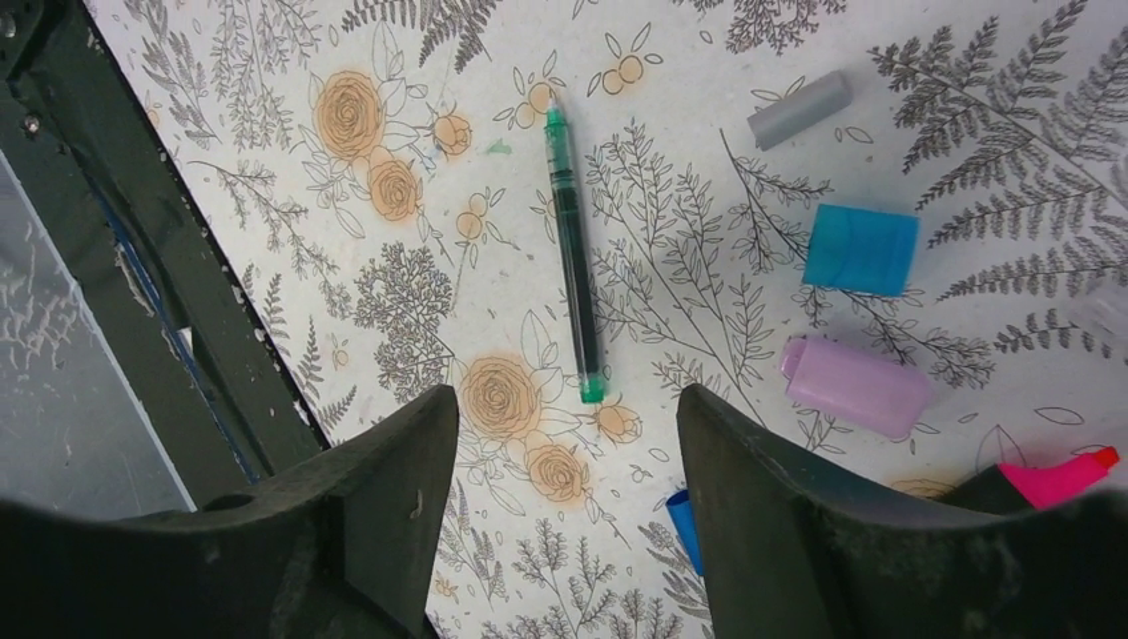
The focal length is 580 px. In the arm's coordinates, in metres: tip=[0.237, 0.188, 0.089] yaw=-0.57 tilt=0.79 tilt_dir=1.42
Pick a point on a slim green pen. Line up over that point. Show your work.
Slim green pen: pixel (569, 225)
Spot straight below the gripper: (651, 339)
Gap right in the image ≈ -0.031 m
Gap up in the image ≈ 0.044 m
Image right, in the arm's axes = (cos(yaw), sin(yaw)) = (cos(-0.57), sin(-0.57)) = (0.842, -0.540)
Image up, in the arm's axes = (-sin(yaw), cos(yaw)) = (0.540, 0.842)
Move = gap right × image right + gap up × image up = -0.031 × (0.842, -0.540) + 0.044 × (0.540, 0.842) = (-0.002, 0.054) m
Goal = tip + move = (0.237, 0.188) + (-0.002, 0.054) = (0.235, 0.242) m
Distance to move = √((-0.002)² + 0.054²) = 0.054 m
Lined up to begin with (within 0.02 m)? 0.054 ≥ 0.02, so no
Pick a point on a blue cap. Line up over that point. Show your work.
Blue cap: pixel (863, 240)
Spot straight below the gripper: (651, 339)
Gap right in the image ≈ 0.072 m
Gap up in the image ≈ 0.039 m
Image right, in the arm's axes = (cos(yaw), sin(yaw)) = (cos(-0.57), sin(-0.57)) = (0.842, -0.540)
Image up, in the arm's axes = (-sin(yaw), cos(yaw)) = (0.540, 0.842)
Move = gap right × image right + gap up × image up = 0.072 × (0.842, -0.540) + 0.039 × (0.540, 0.842) = (0.082, -0.006) m
Goal = tip + move = (0.237, 0.188) + (0.082, -0.006) = (0.319, 0.182) m
Distance to move = √(0.082² + (-0.006)²) = 0.082 m
Lined up to begin with (within 0.02 m)? 0.082 ≥ 0.02, so no
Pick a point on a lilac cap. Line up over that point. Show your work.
Lilac cap: pixel (851, 385)
Spot straight below the gripper: (651, 339)
Gap right in the image ≈ 0.071 m
Gap up in the image ≈ -0.007 m
Image right, in the arm's axes = (cos(yaw), sin(yaw)) = (cos(-0.57), sin(-0.57)) = (0.842, -0.540)
Image up, in the arm's axes = (-sin(yaw), cos(yaw)) = (0.540, 0.842)
Move = gap right × image right + gap up × image up = 0.071 × (0.842, -0.540) + (-0.007) × (0.540, 0.842) = (0.056, -0.044) m
Goal = tip + move = (0.237, 0.188) + (0.056, -0.044) = (0.293, 0.144) m
Distance to move = √(0.056² + (-0.044)²) = 0.071 m
Lined up to begin with (within 0.02 m)? 0.071 ≥ 0.02, so no
